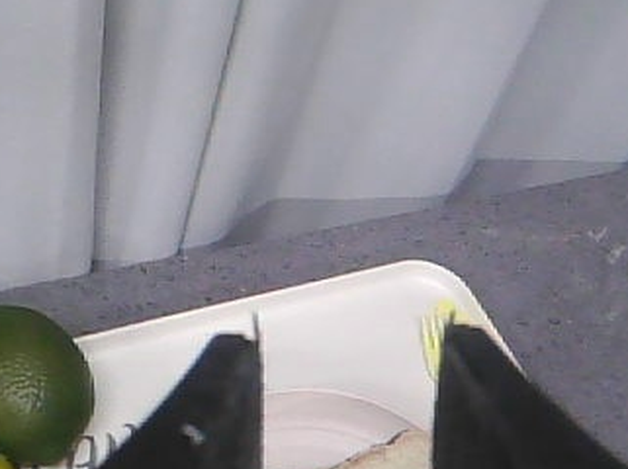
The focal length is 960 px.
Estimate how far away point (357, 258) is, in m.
0.65
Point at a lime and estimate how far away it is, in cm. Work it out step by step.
Position in the image: (20, 378)
Endpoints: (21, 307), (21, 464)
Size in the image = 464 − 307 = 157 px
Physical size ≈ 7.9 cm
Depth = focal length × physical size / size in the image = 960 × 7.9 / 157 = 48.3 cm
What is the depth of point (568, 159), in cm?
79.5
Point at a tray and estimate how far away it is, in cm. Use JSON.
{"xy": [351, 382], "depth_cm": 57.1}
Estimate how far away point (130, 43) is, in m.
0.48
